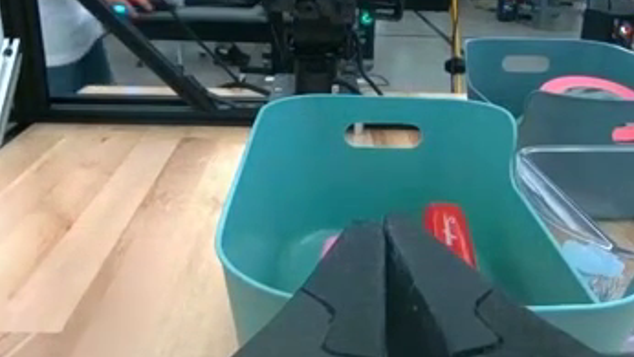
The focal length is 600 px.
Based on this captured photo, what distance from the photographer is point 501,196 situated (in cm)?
41.7

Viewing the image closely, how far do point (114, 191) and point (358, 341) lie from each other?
546mm

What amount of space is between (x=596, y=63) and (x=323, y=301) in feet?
2.38

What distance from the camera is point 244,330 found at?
0.795 ft

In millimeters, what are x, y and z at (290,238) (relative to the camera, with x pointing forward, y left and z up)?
(478, 21, -47)

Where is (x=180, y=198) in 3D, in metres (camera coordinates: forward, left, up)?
(0.558, 0.127, -0.018)

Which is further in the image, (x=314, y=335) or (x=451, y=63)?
(x=451, y=63)

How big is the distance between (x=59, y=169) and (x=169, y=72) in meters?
0.18

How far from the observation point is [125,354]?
364 millimetres

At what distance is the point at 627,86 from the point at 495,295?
26.16 inches

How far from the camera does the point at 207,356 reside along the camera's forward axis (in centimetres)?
36.6

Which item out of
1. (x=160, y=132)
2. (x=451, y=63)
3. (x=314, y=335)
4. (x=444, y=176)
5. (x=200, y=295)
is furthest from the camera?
(x=451, y=63)

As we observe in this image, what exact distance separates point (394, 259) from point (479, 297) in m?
0.02

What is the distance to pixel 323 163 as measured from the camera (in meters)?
0.47

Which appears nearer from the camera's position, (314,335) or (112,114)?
(314,335)

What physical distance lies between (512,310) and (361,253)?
2.3cm

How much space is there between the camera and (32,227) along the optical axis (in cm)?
50.1

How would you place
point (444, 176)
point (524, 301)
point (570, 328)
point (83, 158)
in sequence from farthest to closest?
1. point (83, 158)
2. point (444, 176)
3. point (524, 301)
4. point (570, 328)

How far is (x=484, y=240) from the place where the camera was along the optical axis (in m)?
0.43

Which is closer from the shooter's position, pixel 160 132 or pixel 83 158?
pixel 83 158

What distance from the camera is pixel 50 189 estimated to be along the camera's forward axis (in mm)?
572

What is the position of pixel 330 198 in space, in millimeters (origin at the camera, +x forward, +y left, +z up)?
(485, -11, -16)

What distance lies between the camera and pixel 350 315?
0.222ft
